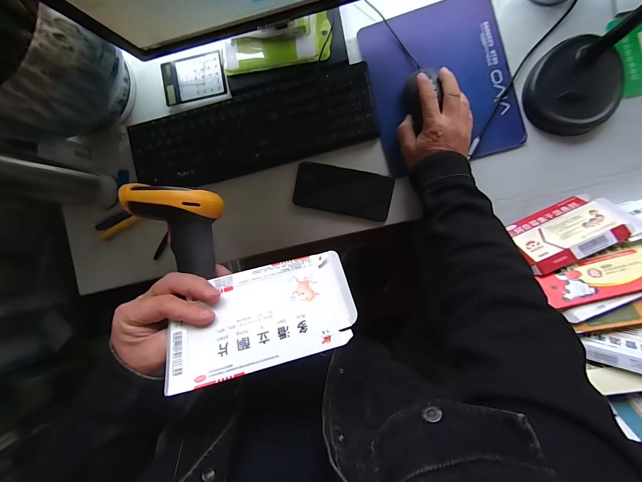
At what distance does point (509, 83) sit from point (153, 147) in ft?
1.924

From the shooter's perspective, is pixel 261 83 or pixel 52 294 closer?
pixel 261 83

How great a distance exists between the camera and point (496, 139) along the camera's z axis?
1.432ft

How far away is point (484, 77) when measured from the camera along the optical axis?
1.449 ft

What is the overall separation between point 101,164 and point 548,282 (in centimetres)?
75.3

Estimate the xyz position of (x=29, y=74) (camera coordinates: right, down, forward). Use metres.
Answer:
(-0.356, -0.203, 0.346)

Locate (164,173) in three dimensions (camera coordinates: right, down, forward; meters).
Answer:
(-0.272, -0.118, 0.491)

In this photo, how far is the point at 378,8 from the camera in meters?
0.454

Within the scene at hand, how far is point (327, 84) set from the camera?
45.5cm

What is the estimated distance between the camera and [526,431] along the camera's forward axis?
19.3 centimetres

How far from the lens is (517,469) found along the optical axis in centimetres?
17.3

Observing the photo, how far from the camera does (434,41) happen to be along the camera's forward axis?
452 millimetres

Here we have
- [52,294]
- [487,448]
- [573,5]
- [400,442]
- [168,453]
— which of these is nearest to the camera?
[487,448]

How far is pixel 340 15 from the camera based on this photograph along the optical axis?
18.05 inches

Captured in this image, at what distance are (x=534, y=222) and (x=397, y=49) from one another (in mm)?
345

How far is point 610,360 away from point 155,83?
2.617ft

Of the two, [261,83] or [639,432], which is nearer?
[639,432]

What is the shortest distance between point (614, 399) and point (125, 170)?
811 millimetres

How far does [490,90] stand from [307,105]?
11.22 inches

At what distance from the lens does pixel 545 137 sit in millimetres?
435

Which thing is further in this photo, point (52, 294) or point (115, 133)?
point (52, 294)

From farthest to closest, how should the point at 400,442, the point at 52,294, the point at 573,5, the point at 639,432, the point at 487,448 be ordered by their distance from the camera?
the point at 52,294 > the point at 573,5 > the point at 639,432 > the point at 400,442 > the point at 487,448

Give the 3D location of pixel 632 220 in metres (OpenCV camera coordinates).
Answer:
(0.427, -0.029, 0.389)
